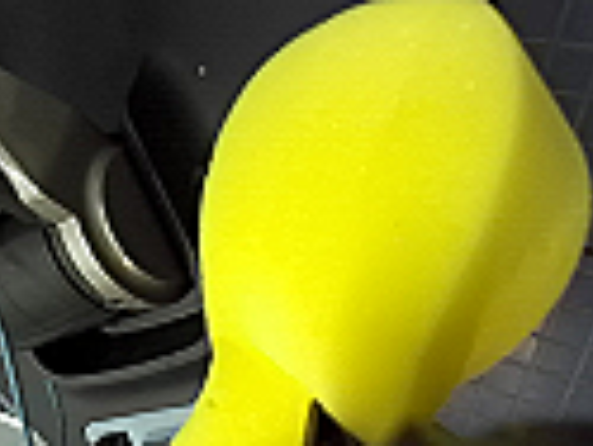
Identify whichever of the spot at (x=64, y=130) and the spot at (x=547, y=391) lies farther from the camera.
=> The spot at (x=547, y=391)
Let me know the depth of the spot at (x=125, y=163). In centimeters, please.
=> Around 27.5 centimeters
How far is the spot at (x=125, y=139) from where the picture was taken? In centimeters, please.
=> Around 27.9 centimeters
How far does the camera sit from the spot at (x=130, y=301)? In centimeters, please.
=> Around 26.0 centimeters
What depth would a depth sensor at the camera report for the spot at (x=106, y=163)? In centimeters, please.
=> Around 26.1 centimeters
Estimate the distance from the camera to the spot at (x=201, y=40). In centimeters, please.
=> Around 29.5 centimeters
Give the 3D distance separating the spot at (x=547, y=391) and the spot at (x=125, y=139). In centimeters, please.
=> Around 66.4 centimeters
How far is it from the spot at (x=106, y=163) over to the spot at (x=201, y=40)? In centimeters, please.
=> Around 11.2 centimeters
